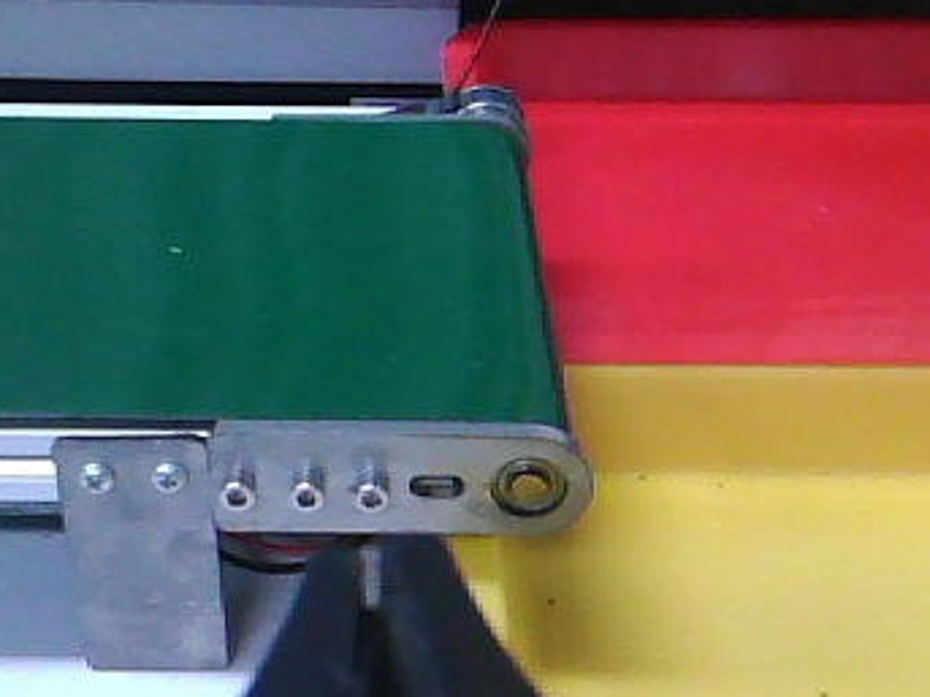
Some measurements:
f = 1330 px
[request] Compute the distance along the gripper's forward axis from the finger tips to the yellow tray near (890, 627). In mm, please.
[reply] 178 mm
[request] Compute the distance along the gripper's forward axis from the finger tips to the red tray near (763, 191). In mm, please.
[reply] 397 mm
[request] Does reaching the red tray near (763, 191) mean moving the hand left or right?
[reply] right
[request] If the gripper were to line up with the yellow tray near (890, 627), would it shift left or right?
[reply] right
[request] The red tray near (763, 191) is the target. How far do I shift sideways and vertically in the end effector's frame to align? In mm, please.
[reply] right 147 mm, down 76 mm
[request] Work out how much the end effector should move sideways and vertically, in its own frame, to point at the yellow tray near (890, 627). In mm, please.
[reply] right 123 mm, down 121 mm
